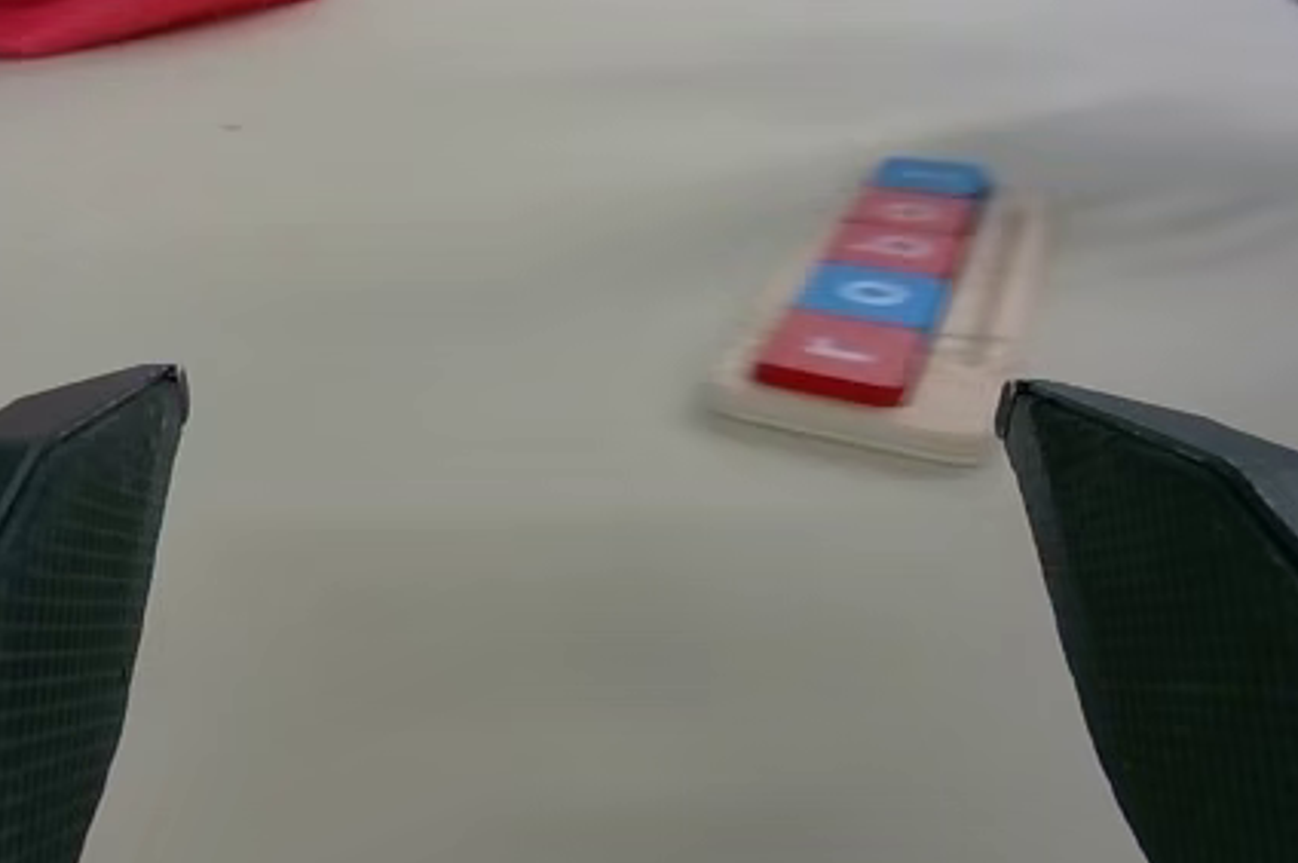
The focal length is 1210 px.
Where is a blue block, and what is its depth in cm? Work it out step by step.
Location: (867, 295)
Edge pixels: (806, 283), (945, 307)
Span in the image = √((945 - 806)² + (307 - 283)²) = 141 px
Actual span ≈ 3.4 cm
Depth = focal length · actual span / span in the image = 1210 · 3.4 / 141 = 29.2 cm
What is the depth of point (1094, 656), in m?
0.086
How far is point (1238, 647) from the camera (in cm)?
7.0
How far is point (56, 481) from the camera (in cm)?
7.3
